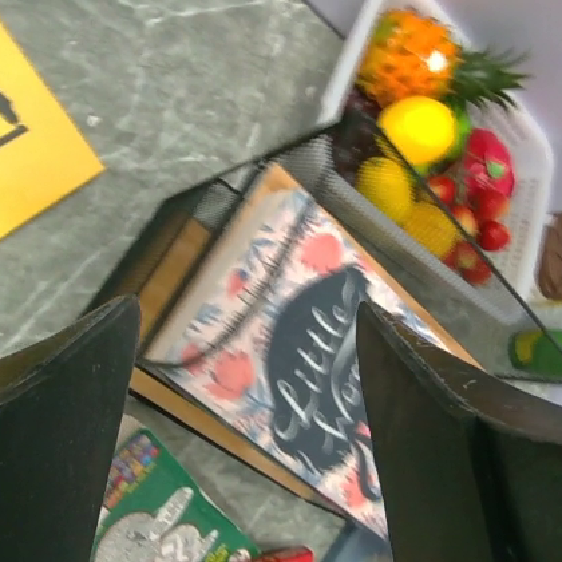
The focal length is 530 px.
required lateral move for the green book @ x=159, y=521: Left
